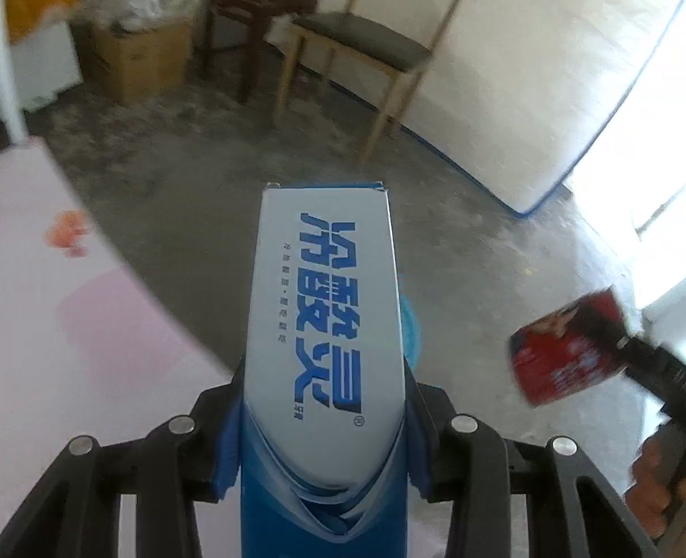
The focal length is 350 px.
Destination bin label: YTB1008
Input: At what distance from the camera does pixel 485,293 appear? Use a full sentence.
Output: From the look of it, pixel 485,293 is 103.3cm from the camera.
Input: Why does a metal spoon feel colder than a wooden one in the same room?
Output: Metal conducts heat away from your hand faster than wood does.
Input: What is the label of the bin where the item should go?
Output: The destination bin label is YTB1008.
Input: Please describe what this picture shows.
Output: A black gripper holds up a box with Chinese writing in a room with a concrete floor and a chair, while another gripper on the right holds a red cylindrical object.
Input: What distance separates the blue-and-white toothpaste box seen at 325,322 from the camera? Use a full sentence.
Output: Relative to the camera, the blue-and-white toothpaste box seen at 325,322 sits at a depth of 10.2cm.
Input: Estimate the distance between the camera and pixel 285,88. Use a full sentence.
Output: The distance from the camera to pixel 285,88 is 103.4cm.
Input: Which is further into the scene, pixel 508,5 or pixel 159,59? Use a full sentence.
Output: Looking at pixel 508,5 and pixel 159,59, the one further back is pixel 159,59.
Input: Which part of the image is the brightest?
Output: The right edge is the brightest, where light floods in and looks washed out.
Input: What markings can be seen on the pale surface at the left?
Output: A faint pink patch and a small orange-red mark
